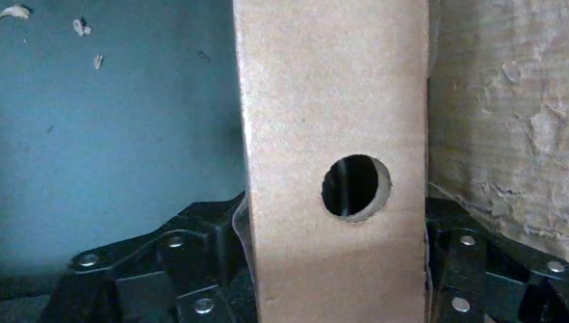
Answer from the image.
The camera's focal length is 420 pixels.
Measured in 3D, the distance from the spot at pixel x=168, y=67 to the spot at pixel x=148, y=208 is 90 millimeters.
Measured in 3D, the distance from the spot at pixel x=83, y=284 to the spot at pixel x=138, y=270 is 13 millimeters.
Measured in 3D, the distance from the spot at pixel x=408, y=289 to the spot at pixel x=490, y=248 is 27 millimeters.
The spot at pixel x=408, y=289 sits 123 millimeters from the camera.
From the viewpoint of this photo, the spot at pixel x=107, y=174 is 266 millimeters away.
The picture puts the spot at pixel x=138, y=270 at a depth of 106 millimeters.
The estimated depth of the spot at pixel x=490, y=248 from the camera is 113 millimeters.
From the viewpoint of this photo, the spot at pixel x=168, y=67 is 261 millimeters away.
